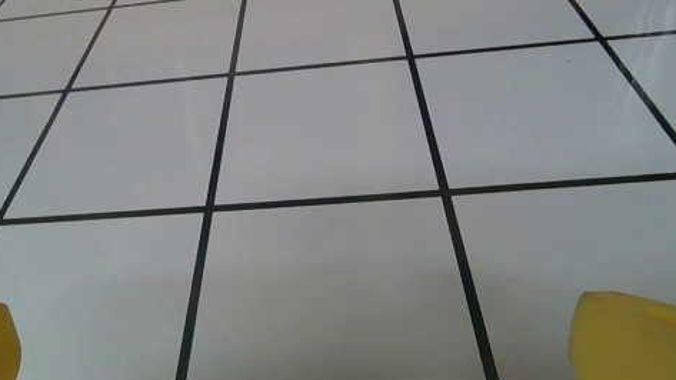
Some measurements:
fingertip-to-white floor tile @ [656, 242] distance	6.8 inches
